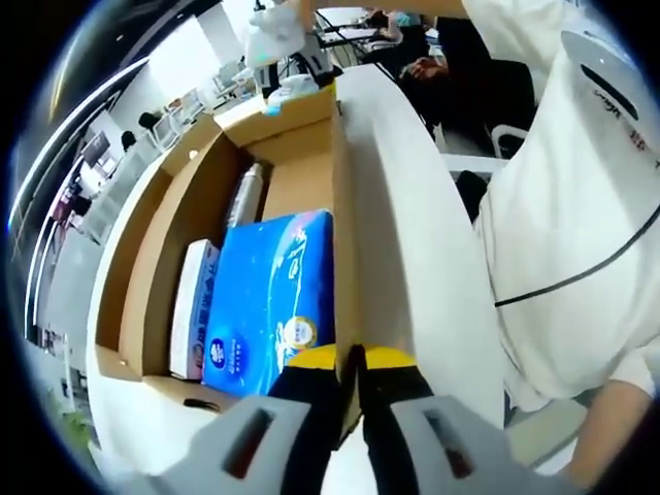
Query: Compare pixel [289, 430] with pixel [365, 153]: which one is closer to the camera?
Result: Pixel [289, 430]
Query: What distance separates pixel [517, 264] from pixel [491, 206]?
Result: About 0.091m
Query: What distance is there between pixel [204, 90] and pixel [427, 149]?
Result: About 4.423m
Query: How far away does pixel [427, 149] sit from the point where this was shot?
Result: About 0.247m
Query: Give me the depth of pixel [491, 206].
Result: About 0.219m
